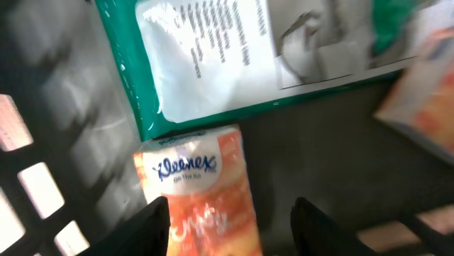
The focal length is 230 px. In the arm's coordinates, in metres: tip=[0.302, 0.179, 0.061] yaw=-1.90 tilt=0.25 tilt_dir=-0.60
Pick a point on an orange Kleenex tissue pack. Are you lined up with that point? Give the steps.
Orange Kleenex tissue pack: at (195, 185)
Going straight down, the gripper lands at: (224, 192)
Offset right in the image ≈ -0.014 m
Offset up in the image ≈ 0.005 m
Image right, in the arm's axes = (cos(yaw), sin(yaw)) = (cos(-1.90), sin(-1.90)) = (-0.323, -0.946)
Image up, in the arm's axes = (-sin(yaw), cos(yaw)) = (0.946, -0.323)
Move = offset right × image right + offset up × image up = -0.014 × (-0.323, -0.946) + 0.005 × (0.946, -0.323) = (0.009, 0.012) m
Target = tip + move = (0.302, 0.179) + (0.009, 0.012) = (0.311, 0.191) m
Distance to move = √(0.009² + 0.012²) = 0.015 m
Lined up (within 0.02 m)? 0.015 < 0.02, so yes
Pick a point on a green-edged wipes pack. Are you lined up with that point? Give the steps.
Green-edged wipes pack: at (234, 57)
Going straight down, the gripper lands at: (224, 192)
Offset right in the image ≈ 0.005 m
Offset up in the image ≈ 0.063 m
Image right, in the arm's axes = (cos(yaw), sin(yaw)) = (cos(-1.90), sin(-1.90)) = (-0.323, -0.946)
Image up, in the arm's axes = (-sin(yaw), cos(yaw)) = (0.946, -0.323)
Move = offset right × image right + offset up × image up = 0.005 × (-0.323, -0.946) + 0.063 × (0.946, -0.323) = (0.058, -0.025) m
Target = tip + move = (0.302, 0.179) + (0.058, -0.025) = (0.360, 0.154) m
Distance to move = √(0.058² + (-0.025)²) = 0.063 m
Lined up (within 0.02 m)? 0.063 ≥ 0.02, so no
